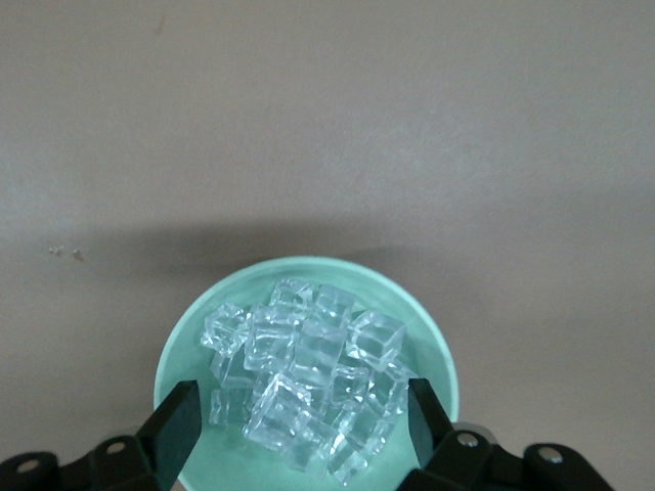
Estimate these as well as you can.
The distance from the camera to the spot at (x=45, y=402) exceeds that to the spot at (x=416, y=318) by five centimetres.
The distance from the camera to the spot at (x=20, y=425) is twenty-three centimetres.
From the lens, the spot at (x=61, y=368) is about twenty-three centimetres away.
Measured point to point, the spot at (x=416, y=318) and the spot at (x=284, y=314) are six centimetres apart.
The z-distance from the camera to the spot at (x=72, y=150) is twenty-one centimetres.
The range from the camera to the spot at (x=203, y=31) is twenty-one centimetres.
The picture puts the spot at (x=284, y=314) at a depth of twenty centimetres.
